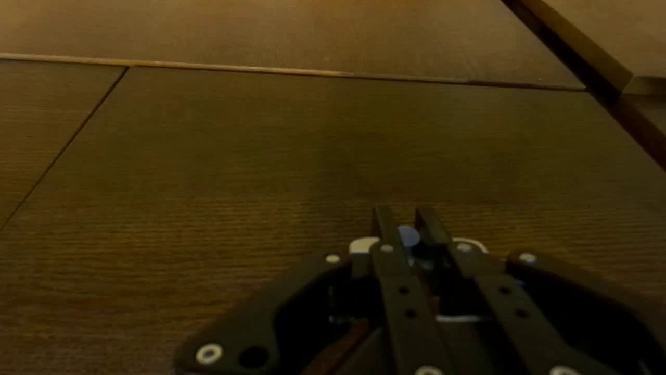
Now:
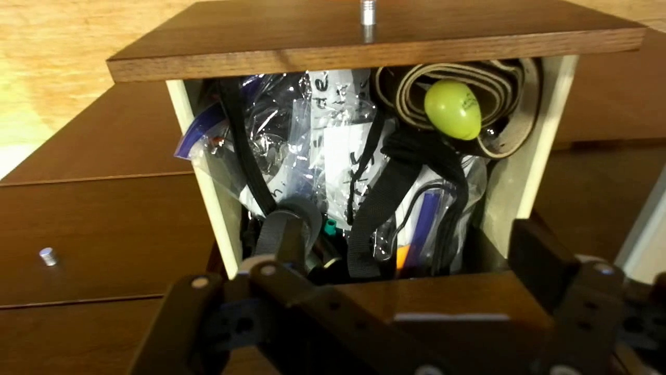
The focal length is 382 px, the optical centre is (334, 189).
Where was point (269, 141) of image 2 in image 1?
out of view
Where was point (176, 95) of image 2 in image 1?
out of view
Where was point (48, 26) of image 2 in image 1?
out of view
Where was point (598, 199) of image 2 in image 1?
out of view
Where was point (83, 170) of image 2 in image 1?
out of view
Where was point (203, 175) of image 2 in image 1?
out of view
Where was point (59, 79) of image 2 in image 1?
out of view
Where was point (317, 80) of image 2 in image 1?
out of view
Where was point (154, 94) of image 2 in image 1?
out of view
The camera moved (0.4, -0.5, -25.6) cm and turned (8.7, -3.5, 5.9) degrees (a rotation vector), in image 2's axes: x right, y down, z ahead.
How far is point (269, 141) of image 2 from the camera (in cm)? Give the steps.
In image 1: out of view, so can't triangulate
Estimated depth ≈ 33.5 cm
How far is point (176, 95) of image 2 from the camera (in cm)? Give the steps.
In image 1: out of view, so can't triangulate
Estimated depth ≈ 27.2 cm
